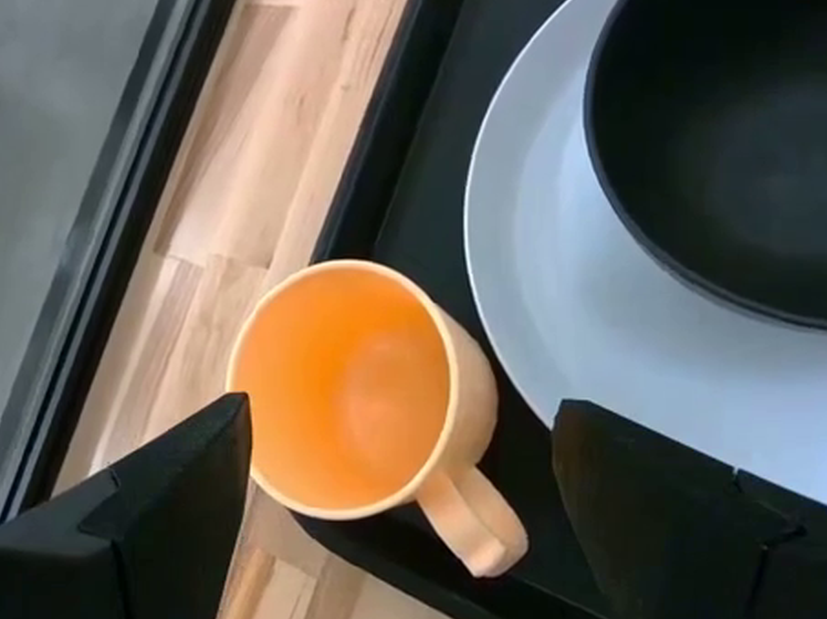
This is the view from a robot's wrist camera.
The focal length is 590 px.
**Determine the left-right offset of the orange mug @ (353,393) from the fingertips.**
About 0.3 in to the left.

**If the gripper moves 4 in in the direction it points, is it still short of the orange mug @ (353,393), or not?**
yep

